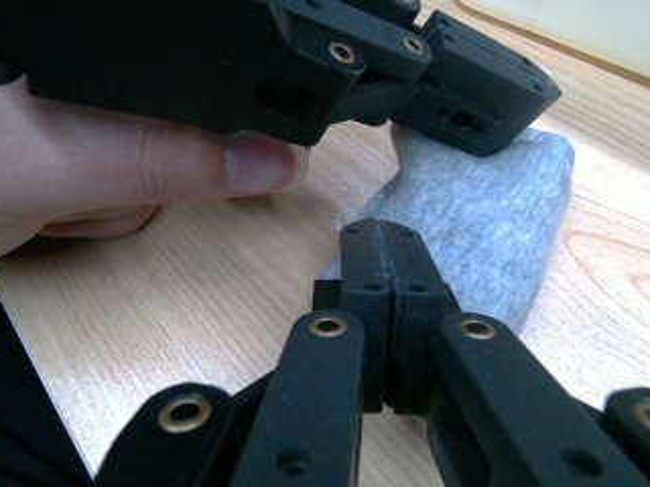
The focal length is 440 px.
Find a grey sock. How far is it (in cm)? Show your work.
Location: (480, 203)
Edges: (394, 178), (553, 239)
Size in pixels = √((553 - 394)² + (239 - 178)²) = 170 px
True size ≈ 4.4 cm
Depth = focal length × true size / size in pixels = 440 × 4.4 / 170 = 11.4 cm
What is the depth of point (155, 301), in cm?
13.2
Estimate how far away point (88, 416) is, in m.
0.113
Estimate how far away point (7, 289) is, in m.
0.138
